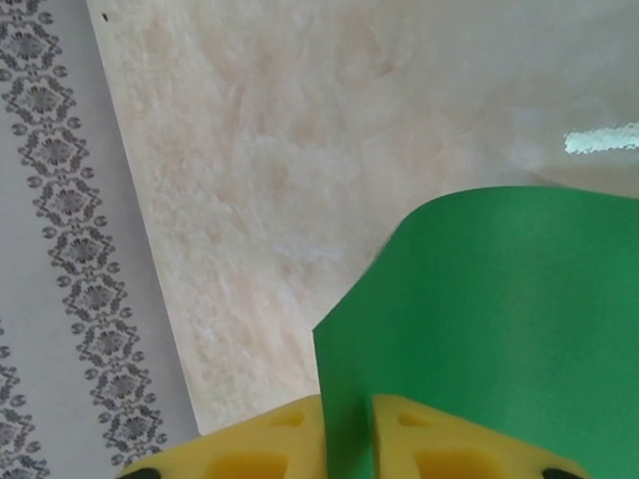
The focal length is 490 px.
What's the z-distance of the sheet at (549, 326) from the camera? Use centimeters. Answer: ~13.7 centimetres
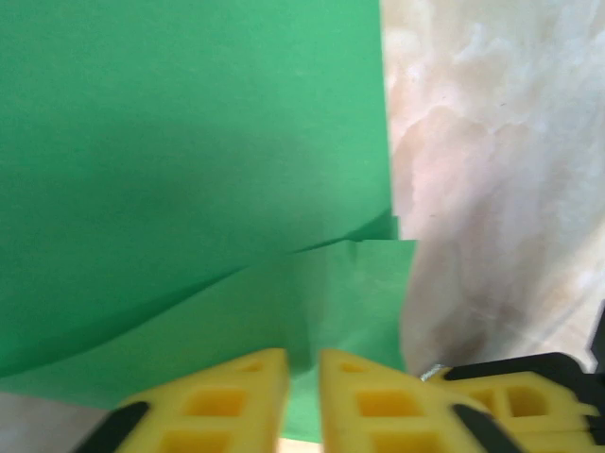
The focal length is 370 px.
What's the z-distance of the paper at (189, 142) from the camera? Use centimeters. Answer: ~6.6 centimetres
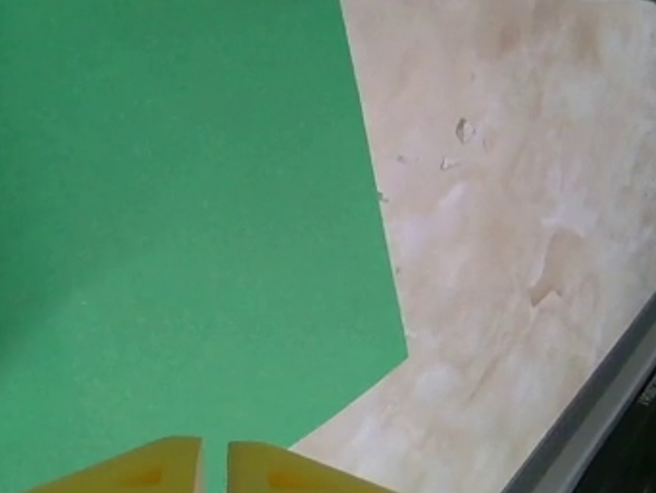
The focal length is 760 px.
What's the z-distance of the aluminium rail at (628, 386) from the camera? Use centimeters. Answer: ~40.6 centimetres
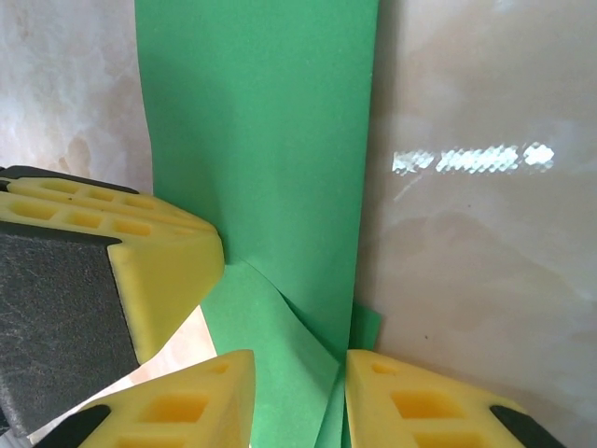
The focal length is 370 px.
What's the z-distance of the green paper at (262, 140) from the camera? Use centimeters. Answer: ~10.3 centimetres
